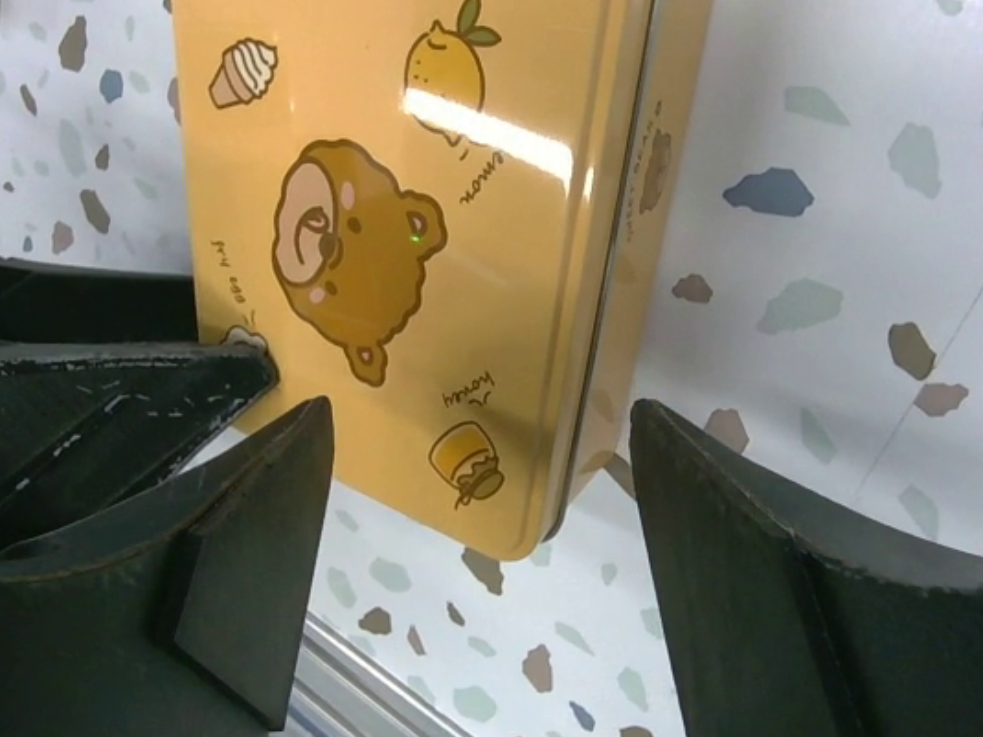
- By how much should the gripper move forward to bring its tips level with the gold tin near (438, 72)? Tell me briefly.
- About 4.8 cm.
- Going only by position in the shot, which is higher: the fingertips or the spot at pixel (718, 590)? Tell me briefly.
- In the shot, the fingertips appear higher than the spot at pixel (718, 590).
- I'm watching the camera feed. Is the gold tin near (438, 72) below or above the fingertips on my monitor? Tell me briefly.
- In the picture, the gold tin near (438, 72) is above the fingertips.
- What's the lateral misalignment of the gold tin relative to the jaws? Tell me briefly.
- From here, 0.8 cm left.
